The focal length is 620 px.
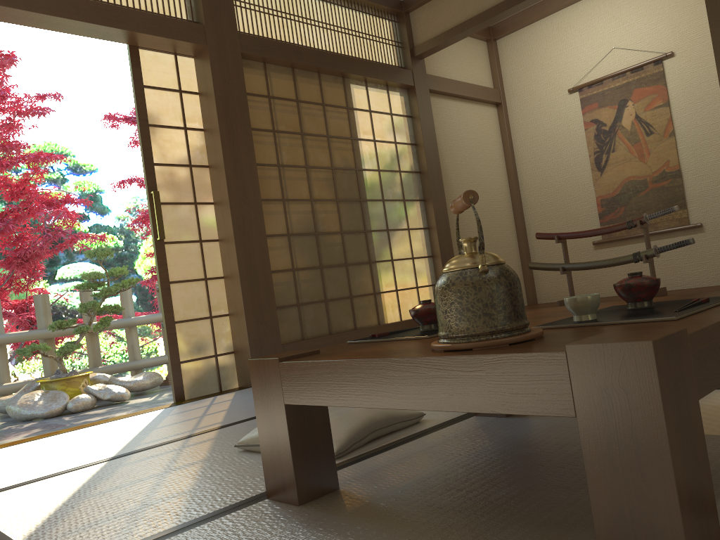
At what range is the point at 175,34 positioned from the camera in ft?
12.8

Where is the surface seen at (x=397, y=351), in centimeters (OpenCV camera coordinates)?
(8, 17, 131)

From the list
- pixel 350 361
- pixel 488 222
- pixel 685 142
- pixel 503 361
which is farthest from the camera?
pixel 488 222

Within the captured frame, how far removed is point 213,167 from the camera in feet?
13.5

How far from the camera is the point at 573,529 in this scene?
111cm

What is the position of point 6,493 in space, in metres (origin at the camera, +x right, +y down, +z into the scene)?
(-1.14, 0.72, 2.01)

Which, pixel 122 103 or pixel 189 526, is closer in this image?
pixel 189 526

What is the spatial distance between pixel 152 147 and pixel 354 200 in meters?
1.62

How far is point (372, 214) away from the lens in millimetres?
5022

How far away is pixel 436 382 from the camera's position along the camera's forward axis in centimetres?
113

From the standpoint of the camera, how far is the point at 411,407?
1.17 metres

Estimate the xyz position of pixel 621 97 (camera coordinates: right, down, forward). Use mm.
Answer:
(2344, -1545, 5580)

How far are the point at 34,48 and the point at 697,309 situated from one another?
1055cm

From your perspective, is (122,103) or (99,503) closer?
(99,503)

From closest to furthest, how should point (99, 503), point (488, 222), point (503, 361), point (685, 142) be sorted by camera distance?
point (503, 361) < point (99, 503) < point (685, 142) < point (488, 222)

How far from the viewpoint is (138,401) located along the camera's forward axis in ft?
16.3

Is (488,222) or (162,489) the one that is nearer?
(162,489)

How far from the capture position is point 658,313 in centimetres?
125

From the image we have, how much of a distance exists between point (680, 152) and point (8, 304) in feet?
22.2

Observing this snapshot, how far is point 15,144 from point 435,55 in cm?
394

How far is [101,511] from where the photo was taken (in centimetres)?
166

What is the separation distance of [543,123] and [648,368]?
5730mm

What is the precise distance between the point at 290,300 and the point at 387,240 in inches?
44.6
